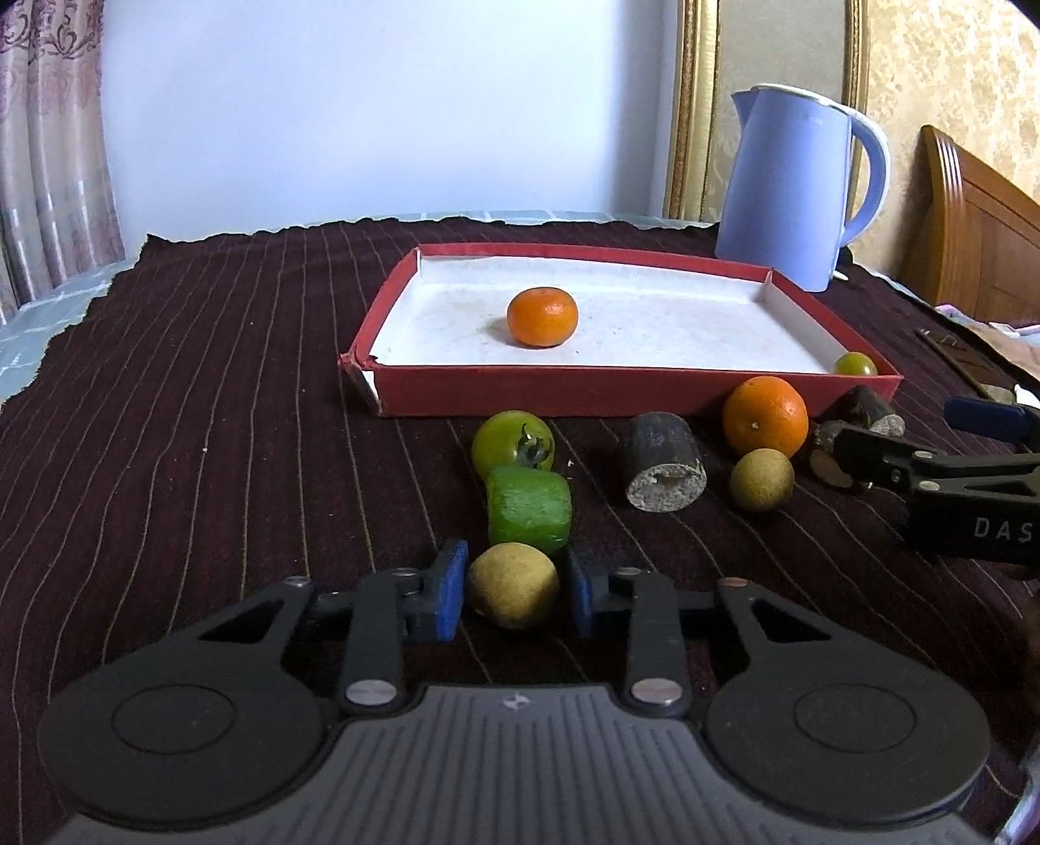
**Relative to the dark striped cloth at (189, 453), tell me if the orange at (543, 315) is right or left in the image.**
right

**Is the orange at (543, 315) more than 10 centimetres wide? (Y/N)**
N

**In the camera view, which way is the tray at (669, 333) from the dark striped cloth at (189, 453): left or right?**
right

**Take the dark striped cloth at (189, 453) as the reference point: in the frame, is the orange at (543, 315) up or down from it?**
up

